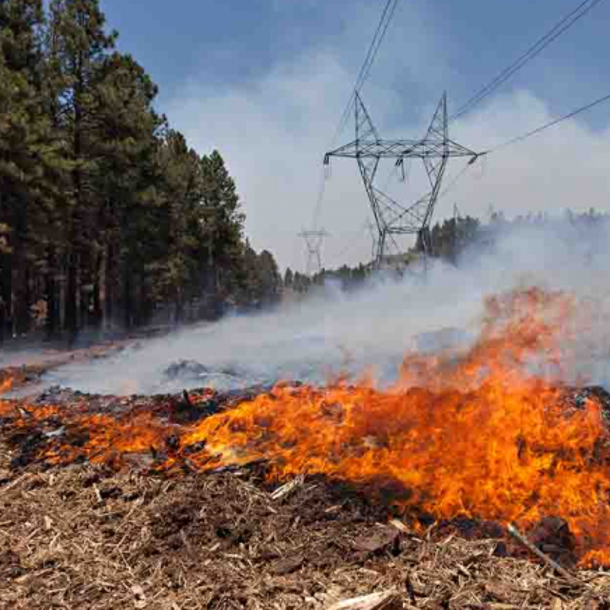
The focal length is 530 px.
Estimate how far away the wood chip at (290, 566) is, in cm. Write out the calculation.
Edges: (271, 569), (304, 561)
Real size: about 28.1 cm
Apparent size = sqrt((304 - 271)^2 + (569 - 561)^2) = 34 px
Distance = focal length * real size / apparent size = 530 * 28.1 / 34 = 438.0 cm
